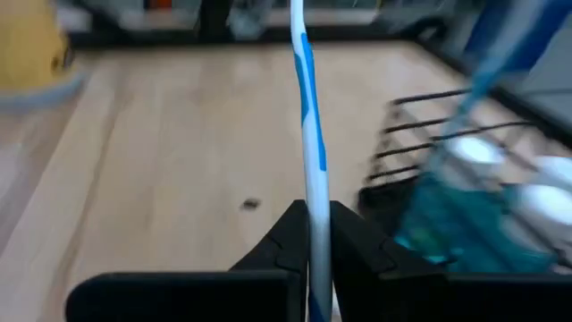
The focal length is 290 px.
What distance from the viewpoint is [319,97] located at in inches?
14.95

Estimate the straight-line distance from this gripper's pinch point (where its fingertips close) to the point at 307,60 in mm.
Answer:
63

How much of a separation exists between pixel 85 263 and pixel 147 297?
0.205 m

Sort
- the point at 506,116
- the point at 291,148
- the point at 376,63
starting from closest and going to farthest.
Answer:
the point at 291,148
the point at 506,116
the point at 376,63

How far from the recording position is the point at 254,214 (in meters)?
0.233

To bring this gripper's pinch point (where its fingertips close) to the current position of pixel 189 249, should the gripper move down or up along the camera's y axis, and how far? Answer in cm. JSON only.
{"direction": "down", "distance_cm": 4.4}

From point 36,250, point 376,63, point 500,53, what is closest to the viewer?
point 500,53

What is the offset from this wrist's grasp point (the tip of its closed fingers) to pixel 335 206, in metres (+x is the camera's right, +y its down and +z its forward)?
(0.006, -0.004, -0.011)

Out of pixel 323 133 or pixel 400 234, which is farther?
pixel 323 133

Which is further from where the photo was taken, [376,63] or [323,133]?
[376,63]

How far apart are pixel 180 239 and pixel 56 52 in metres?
0.275

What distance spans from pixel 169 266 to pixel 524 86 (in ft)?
10.035

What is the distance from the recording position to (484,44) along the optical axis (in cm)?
271.6

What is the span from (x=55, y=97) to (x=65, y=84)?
0.060ft

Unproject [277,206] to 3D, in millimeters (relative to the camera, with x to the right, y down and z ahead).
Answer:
(-8, 37, 240)

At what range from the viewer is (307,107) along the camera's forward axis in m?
0.112

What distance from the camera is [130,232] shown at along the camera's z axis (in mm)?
213

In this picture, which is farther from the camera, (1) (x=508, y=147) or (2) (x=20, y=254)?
(1) (x=508, y=147)

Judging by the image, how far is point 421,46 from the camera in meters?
0.528

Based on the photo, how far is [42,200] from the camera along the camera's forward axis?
0.228m

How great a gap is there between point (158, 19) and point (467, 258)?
581 millimetres

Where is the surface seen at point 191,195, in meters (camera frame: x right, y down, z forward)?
(-0.081, 0.028, 0.243)

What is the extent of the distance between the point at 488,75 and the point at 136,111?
33.5cm

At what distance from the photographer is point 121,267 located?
192 millimetres

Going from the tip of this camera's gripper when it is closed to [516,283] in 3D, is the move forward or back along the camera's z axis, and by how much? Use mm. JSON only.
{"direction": "back", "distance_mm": 75}

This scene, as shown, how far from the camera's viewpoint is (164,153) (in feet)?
0.916

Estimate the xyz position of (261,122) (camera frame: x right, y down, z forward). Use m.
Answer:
(-0.030, -0.044, 0.328)
